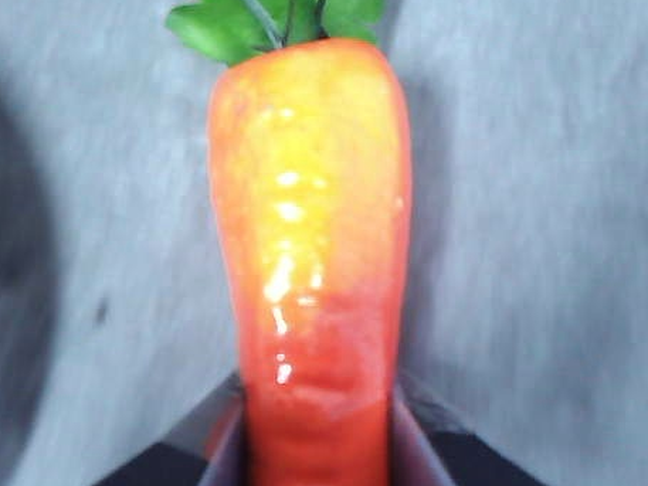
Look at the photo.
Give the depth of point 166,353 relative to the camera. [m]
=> roughly 0.142 m
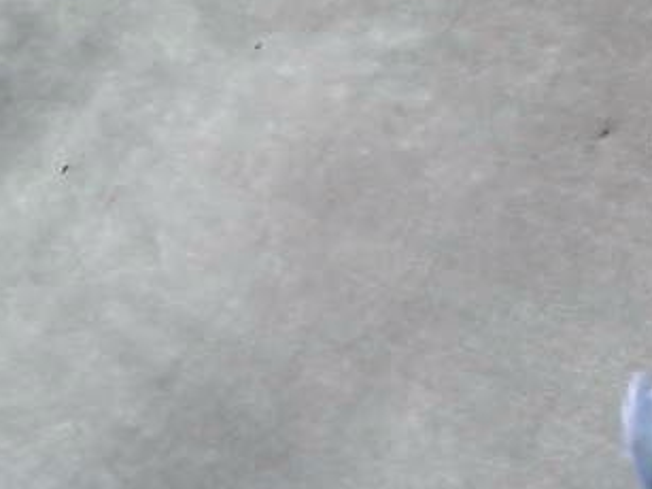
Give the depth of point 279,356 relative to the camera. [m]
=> roughly 0.400 m
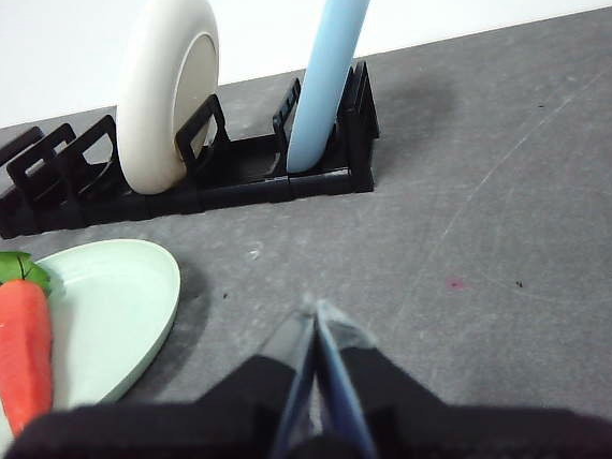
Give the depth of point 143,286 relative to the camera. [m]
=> roughly 0.373 m
